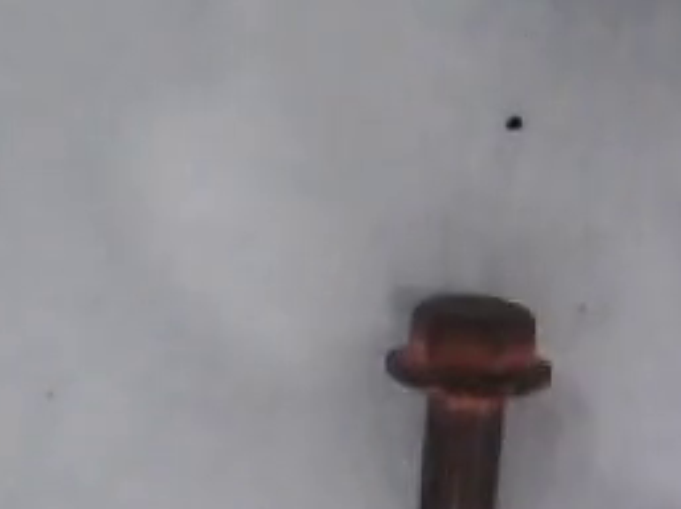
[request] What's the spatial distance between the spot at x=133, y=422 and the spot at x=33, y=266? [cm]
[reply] Around 2.5 centimeters
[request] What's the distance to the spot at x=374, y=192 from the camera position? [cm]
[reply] Around 17.6 centimeters
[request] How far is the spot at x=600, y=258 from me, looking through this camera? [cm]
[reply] Around 17.0 centimeters
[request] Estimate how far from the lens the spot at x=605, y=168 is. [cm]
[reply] Around 17.0 centimeters
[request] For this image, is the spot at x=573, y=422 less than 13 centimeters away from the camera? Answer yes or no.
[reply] No
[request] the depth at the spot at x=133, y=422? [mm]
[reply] Around 184 millimeters
